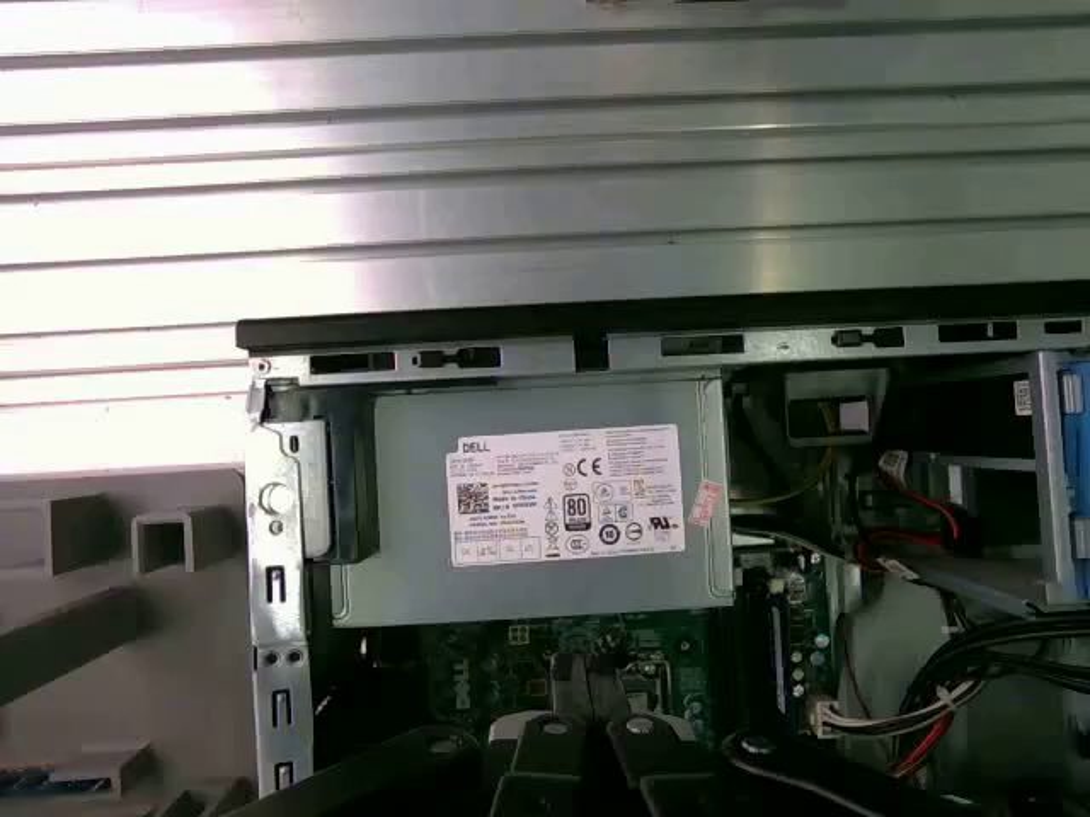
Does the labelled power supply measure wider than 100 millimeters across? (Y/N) N.
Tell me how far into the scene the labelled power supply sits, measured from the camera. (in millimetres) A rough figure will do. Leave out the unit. 223
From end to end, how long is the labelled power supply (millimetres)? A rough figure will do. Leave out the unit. 106
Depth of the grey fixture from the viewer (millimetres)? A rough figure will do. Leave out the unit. 367
